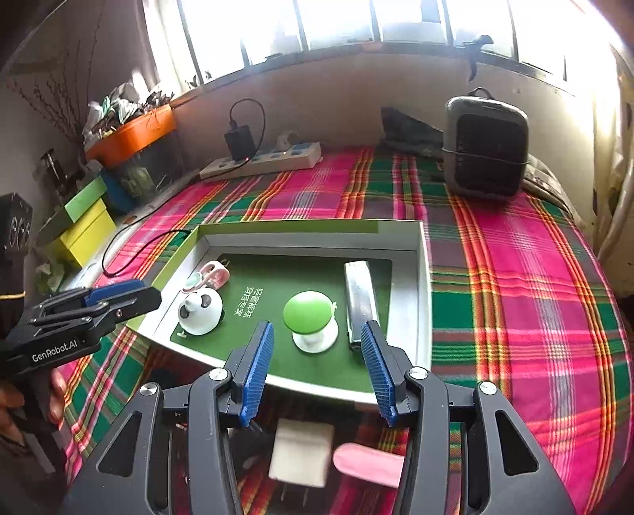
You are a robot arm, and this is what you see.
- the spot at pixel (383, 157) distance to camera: 39.3 centimeters
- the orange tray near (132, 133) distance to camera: 36.9 centimeters
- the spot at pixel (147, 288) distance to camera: 14.4 centimeters
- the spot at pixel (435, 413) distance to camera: 5.6 centimeters
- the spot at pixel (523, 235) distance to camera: 20.6 centimeters
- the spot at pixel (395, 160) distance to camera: 37.9 centimeters
